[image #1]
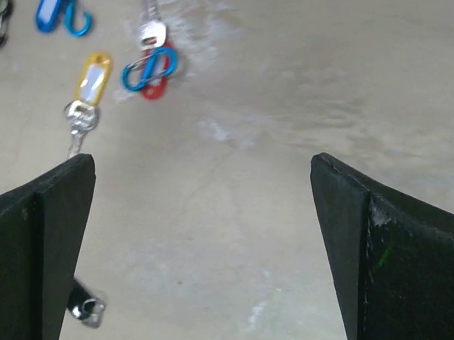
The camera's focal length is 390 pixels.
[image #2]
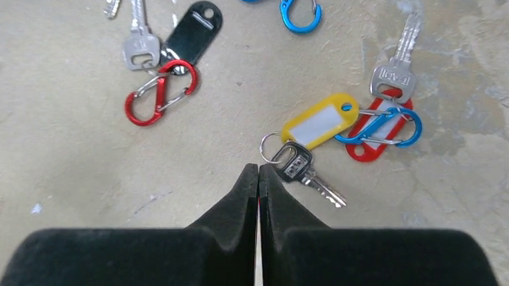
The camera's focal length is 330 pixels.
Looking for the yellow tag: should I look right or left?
right
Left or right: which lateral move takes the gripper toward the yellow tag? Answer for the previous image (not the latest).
left
